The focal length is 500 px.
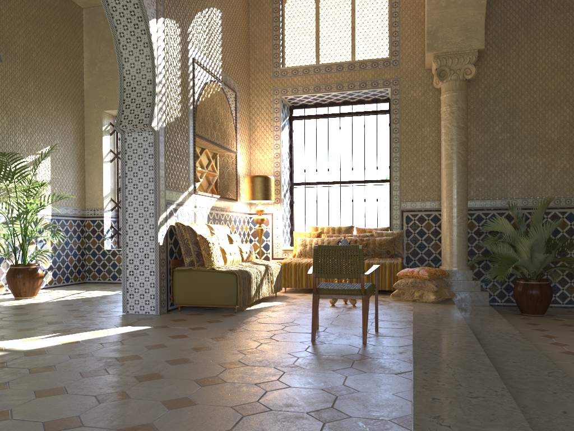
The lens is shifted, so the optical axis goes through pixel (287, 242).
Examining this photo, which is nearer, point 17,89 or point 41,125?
point 17,89

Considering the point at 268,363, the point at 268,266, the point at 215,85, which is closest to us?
the point at 268,363

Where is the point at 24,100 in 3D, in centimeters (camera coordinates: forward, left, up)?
(1225, 647, 353)

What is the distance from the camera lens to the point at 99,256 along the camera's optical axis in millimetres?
14394

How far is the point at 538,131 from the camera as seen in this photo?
37.6 ft

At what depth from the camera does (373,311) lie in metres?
8.61

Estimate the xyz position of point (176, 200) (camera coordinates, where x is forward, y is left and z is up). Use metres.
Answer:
(9.09, 2.02, 0.78)

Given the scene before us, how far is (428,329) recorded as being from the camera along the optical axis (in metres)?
6.95

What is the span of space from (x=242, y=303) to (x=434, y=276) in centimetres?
393

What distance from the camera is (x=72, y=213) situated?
548 inches

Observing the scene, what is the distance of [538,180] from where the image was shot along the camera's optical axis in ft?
37.7

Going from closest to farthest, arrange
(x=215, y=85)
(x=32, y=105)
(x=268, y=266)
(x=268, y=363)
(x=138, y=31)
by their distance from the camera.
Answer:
(x=268, y=363) < (x=138, y=31) < (x=268, y=266) < (x=215, y=85) < (x=32, y=105)

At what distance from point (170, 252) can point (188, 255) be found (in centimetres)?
32

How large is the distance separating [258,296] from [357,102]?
6.72 metres

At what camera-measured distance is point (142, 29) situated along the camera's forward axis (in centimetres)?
816

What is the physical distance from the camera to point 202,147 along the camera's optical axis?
35.8ft

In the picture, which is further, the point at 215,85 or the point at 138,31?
the point at 215,85

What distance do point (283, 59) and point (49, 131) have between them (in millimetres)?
6481

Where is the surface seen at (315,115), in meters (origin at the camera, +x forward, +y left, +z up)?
(13.72, -0.78, 3.52)

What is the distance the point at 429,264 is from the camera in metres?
12.1

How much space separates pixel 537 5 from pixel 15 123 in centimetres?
1259

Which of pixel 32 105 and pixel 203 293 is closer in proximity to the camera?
pixel 203 293

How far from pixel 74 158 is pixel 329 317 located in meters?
9.67
